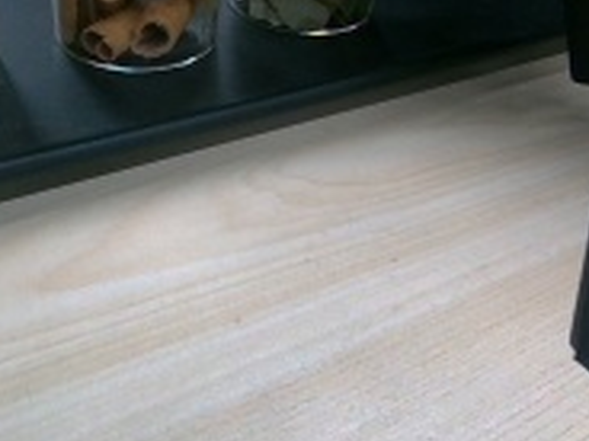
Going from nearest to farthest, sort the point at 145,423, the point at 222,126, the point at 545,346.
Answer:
the point at 145,423
the point at 545,346
the point at 222,126

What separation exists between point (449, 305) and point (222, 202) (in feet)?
0.24

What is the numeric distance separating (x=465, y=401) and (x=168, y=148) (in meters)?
0.12

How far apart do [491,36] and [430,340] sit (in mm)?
178

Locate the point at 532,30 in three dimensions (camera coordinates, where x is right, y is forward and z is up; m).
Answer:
(0.104, 0.317, 0.085)

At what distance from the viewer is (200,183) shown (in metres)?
0.22

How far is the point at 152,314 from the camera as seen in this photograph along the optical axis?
176mm

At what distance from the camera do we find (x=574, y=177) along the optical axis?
251 mm

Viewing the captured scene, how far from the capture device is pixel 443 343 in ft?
0.60

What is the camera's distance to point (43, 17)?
0.924ft

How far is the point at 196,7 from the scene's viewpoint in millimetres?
252

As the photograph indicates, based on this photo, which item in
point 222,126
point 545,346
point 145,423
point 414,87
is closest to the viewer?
point 145,423

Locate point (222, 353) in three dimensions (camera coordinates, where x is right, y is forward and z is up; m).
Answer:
(-0.018, 0.169, -0.032)

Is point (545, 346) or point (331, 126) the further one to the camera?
point (331, 126)

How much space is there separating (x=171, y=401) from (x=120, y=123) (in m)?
0.10

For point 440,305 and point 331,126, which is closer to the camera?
point 440,305

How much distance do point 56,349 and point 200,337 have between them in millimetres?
35

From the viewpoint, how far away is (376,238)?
211 millimetres

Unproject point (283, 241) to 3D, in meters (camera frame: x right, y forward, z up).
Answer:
(-0.004, 0.205, -0.006)

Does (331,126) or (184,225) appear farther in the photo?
(331,126)

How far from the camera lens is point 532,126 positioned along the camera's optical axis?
27.6 cm

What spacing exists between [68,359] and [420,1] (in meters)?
0.25

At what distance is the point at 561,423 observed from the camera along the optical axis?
6.64 inches
